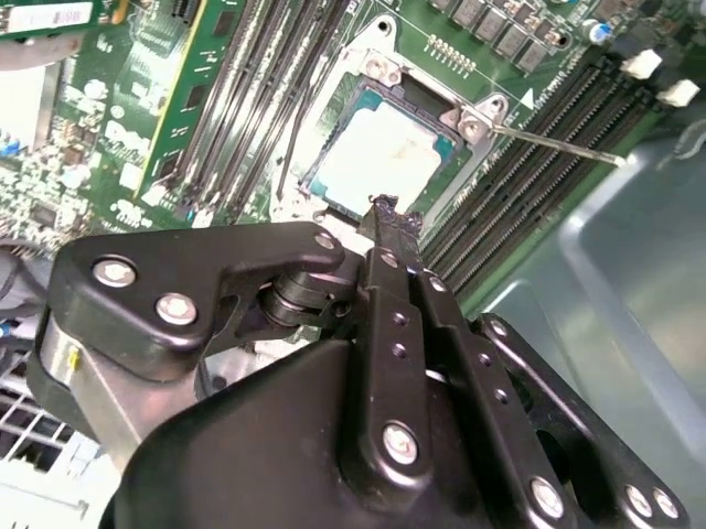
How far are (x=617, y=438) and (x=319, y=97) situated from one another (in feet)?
0.510

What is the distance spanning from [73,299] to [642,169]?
212 mm

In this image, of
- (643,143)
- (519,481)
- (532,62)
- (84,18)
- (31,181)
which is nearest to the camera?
(519,481)

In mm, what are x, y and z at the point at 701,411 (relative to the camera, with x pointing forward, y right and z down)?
(123, 99, 42)

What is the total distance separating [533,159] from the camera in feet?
0.629

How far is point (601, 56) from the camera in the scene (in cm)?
16.0

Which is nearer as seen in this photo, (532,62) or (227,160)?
(532,62)

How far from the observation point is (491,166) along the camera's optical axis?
0.196 metres

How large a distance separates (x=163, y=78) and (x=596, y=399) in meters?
0.209

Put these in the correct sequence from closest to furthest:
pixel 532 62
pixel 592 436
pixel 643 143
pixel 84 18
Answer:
pixel 592 436, pixel 84 18, pixel 532 62, pixel 643 143

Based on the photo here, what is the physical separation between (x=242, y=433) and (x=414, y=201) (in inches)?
6.36

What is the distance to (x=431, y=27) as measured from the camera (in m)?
0.166

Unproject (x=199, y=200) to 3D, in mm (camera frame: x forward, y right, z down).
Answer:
(202, -70, -29)

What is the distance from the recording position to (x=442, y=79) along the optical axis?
0.177 metres

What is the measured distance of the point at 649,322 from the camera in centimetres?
15.0

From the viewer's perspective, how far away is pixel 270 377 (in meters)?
0.072

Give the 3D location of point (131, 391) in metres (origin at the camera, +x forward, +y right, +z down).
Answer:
(0.067, -0.034, 0.020)

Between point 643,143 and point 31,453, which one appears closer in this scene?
point 643,143

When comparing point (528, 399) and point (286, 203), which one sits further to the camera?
point (286, 203)

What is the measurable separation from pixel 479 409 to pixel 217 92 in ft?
0.523

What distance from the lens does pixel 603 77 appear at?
17.0cm

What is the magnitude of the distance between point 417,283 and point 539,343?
0.319 feet

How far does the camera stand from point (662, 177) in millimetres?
175
